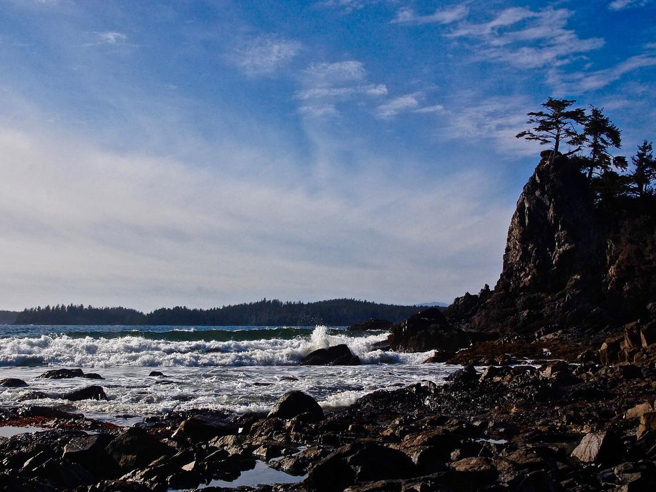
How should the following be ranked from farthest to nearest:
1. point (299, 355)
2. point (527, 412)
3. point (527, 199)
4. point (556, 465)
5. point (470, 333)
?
point (527, 199), point (470, 333), point (299, 355), point (527, 412), point (556, 465)

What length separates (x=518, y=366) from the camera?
23.9 m

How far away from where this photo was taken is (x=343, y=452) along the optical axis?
28.1 ft

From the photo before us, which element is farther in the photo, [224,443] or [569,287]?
[569,287]

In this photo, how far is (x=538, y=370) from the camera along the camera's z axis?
21806mm

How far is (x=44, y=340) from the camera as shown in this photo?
4227cm

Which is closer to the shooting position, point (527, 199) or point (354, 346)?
point (354, 346)

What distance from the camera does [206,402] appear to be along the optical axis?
57.8 feet

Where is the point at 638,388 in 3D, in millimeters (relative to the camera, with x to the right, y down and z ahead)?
(9048, 4159, 16579)

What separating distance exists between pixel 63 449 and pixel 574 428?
33.1 ft

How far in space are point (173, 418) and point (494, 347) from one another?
28.6 meters

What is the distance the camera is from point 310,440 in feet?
37.8

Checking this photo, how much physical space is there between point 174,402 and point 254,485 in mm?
9800

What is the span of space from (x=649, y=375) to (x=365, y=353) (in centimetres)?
2043

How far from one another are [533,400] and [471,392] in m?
2.64

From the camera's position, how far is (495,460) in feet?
28.0

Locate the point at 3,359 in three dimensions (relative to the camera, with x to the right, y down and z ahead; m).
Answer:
(-19.55, 6.87, 33.36)

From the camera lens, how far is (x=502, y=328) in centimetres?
4871

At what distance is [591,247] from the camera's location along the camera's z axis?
162 ft

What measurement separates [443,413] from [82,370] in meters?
19.3

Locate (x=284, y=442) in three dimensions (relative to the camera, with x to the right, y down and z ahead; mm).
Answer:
(-893, 3984, 11355)

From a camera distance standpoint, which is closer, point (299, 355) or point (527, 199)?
point (299, 355)

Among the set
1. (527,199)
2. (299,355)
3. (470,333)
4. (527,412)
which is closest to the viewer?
(527,412)
